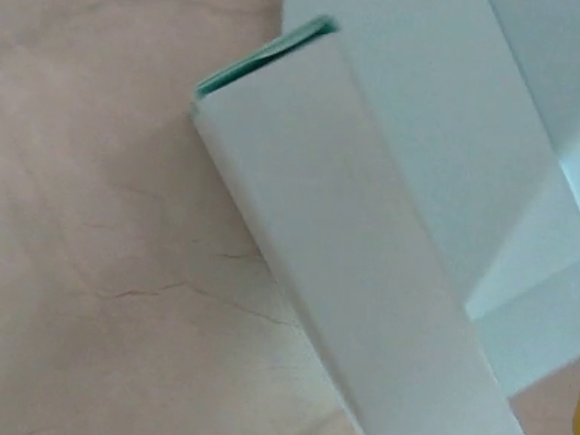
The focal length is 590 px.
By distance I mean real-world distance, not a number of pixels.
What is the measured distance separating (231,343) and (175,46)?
126 mm

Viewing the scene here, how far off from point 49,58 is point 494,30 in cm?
18.2

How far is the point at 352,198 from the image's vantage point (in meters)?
0.151

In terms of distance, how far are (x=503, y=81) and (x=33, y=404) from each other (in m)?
0.227

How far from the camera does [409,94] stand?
243mm

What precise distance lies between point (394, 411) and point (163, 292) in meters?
0.111

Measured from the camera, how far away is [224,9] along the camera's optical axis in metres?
0.249

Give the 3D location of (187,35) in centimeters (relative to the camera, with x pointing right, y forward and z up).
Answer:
(-4.3, 24.2, 7.7)

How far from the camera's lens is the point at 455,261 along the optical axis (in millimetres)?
258

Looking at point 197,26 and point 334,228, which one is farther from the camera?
point 197,26

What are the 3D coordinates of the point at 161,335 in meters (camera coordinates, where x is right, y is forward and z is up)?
(-0.051, 0.236, -0.047)

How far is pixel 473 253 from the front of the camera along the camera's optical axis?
25.9 centimetres

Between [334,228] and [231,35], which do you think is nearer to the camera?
[334,228]

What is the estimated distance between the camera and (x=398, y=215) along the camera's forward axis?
15.4 centimetres

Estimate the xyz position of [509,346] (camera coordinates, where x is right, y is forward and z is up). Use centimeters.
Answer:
(10.2, 27.7, -6.0)

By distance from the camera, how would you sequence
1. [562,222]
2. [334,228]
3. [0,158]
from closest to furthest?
[334,228] → [0,158] → [562,222]

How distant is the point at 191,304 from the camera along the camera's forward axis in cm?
24.1

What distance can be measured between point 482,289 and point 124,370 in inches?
6.16

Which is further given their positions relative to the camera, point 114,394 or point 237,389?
point 237,389

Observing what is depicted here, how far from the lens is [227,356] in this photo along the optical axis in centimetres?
24.7

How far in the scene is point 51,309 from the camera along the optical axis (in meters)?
0.219

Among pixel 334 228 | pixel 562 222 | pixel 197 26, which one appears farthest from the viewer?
pixel 562 222

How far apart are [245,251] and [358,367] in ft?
0.341
